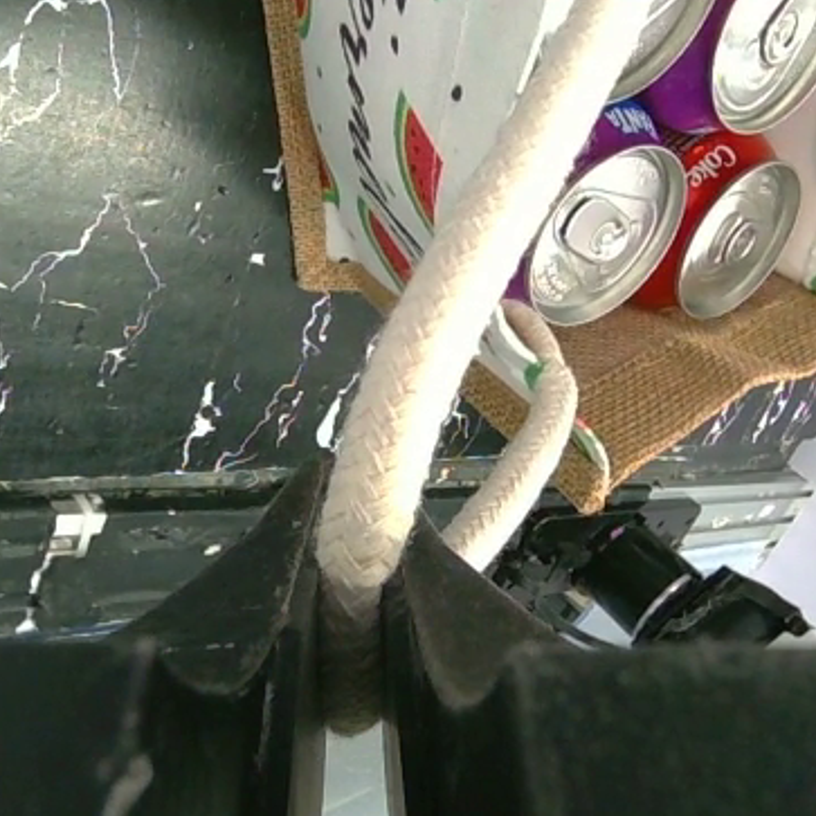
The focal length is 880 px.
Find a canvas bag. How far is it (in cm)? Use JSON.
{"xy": [452, 52], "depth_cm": 17.5}
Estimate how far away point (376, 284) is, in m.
0.318
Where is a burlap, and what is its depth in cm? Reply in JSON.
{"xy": [657, 374], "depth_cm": 25.4}
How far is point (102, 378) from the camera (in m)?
0.312
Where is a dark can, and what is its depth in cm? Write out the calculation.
Pixel: (612, 225)
Edge pixels: (559, 324), (658, 137)
Size in pixels = √((658 - 559)² + (324 - 137)²) = 212 px
True size ≈ 5.5 cm
Distance from the camera = focal length · true size / size in pixels = 880 · 5.5 / 212 = 22.8 cm
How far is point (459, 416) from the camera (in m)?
0.442
